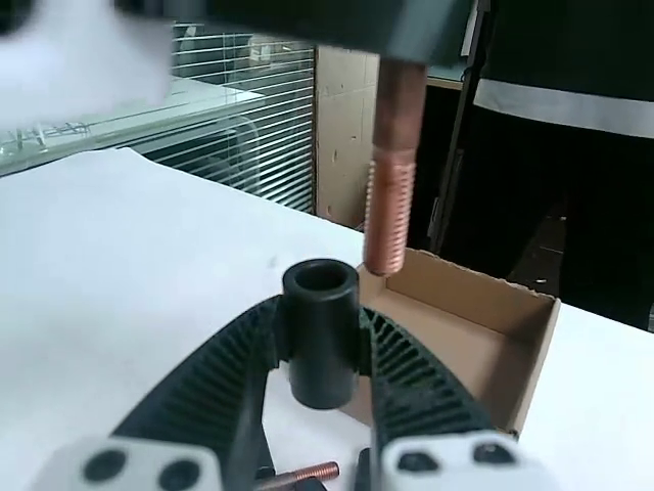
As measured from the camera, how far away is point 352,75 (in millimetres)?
1140

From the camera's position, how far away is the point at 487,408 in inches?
12.88

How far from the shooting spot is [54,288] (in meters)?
0.414

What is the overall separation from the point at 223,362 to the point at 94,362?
0.955 feet

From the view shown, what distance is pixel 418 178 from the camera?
1737 millimetres

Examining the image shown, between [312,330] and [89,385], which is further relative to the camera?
[89,385]

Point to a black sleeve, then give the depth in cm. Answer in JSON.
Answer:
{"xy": [322, 345], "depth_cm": 12.4}

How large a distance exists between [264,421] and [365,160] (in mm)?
1107

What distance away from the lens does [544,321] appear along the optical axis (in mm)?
370

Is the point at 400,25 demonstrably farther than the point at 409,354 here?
No

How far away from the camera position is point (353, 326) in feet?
0.416

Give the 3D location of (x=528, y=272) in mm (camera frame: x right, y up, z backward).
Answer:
(484, -68, -1161)

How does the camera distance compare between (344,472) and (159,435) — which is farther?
(344,472)

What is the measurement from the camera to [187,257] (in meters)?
0.471

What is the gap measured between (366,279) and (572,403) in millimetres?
180

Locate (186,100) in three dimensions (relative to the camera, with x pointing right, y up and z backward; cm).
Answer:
(-29.2, 28.2, -89.8)

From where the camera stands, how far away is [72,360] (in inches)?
13.52

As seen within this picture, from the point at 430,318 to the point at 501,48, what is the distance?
20.96 inches
